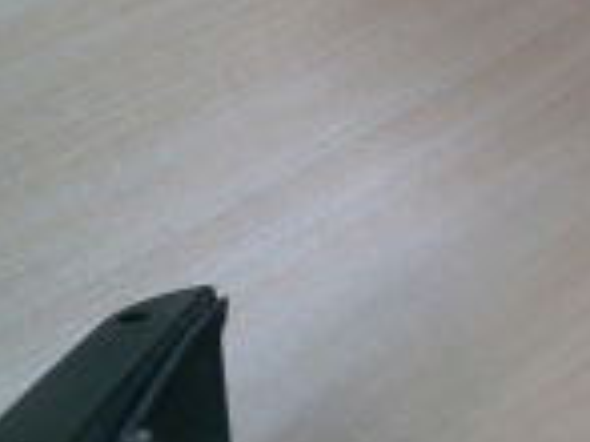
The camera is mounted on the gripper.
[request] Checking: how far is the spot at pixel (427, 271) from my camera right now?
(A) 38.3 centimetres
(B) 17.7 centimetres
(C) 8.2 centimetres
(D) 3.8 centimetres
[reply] (B)
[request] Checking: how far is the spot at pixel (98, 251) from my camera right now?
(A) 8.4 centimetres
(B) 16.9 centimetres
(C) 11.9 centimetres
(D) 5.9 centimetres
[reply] (B)
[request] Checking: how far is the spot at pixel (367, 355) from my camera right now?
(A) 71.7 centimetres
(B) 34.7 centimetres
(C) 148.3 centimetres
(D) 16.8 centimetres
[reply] (D)
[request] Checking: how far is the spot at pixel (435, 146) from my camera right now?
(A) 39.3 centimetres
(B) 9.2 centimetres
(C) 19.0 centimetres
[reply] (C)
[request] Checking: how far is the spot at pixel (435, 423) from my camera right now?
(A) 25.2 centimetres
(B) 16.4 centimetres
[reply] (B)
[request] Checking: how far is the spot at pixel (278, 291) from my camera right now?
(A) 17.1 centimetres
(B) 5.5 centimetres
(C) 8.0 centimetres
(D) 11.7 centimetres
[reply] (A)
